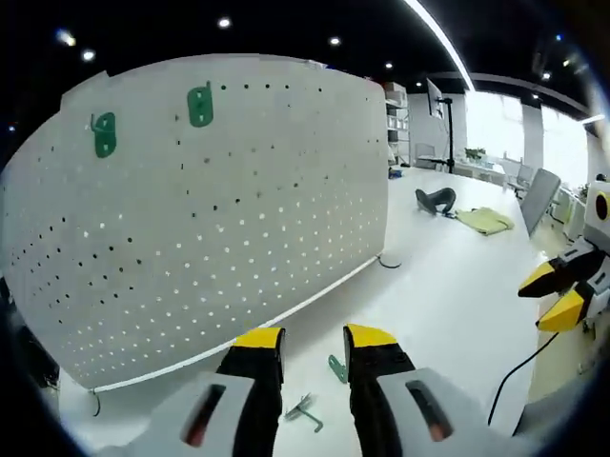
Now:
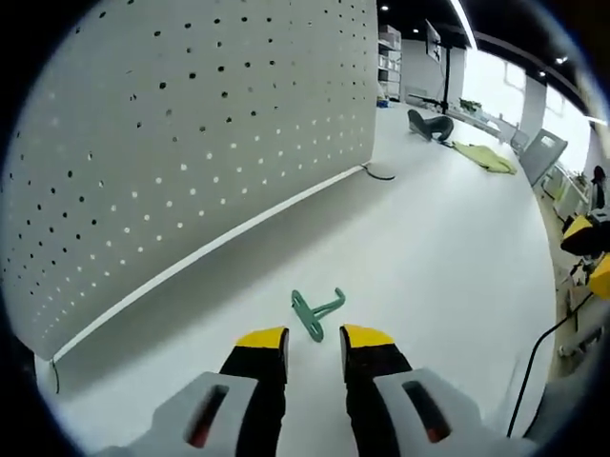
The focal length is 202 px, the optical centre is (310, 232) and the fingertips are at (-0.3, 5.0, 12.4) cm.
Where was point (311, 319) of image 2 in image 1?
[341, 371]
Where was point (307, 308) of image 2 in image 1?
[339, 365]
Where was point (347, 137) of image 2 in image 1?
[362, 229]
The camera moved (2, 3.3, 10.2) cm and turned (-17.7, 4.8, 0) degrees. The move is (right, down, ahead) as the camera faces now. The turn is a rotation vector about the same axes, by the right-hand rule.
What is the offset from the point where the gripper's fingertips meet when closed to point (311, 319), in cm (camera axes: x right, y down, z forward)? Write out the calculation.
Same point in image 1: (341, 371)
Lens distortion: too large to triangulate
Estimated depth ≈ 14.4 cm
Right of the camera ≈ 0.1 cm
Down from the camera ≈ 6.6 cm
Offset = (right, down, depth) - fingertips = (0.1, 6.6, 14.4) - (-0.3, 5.0, 12.4) = (0.4, 1.6, 2.0) cm
Would the fingertips close on that exact spot? no
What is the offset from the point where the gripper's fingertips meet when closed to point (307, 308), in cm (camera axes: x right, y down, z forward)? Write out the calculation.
Same point in image 1: (339, 365)
Lens distortion: too large to triangulate
Estimated depth ≈ 15.1 cm
Right of the camera ≈ -0.2 cm
Down from the camera ≈ 5.9 cm
Offset = (right, down, depth) - fingertips = (-0.2, 5.9, 15.1) - (-0.3, 5.0, 12.4) = (0.1, 0.9, 2.7) cm
Would the fingertips close on that exact spot? no
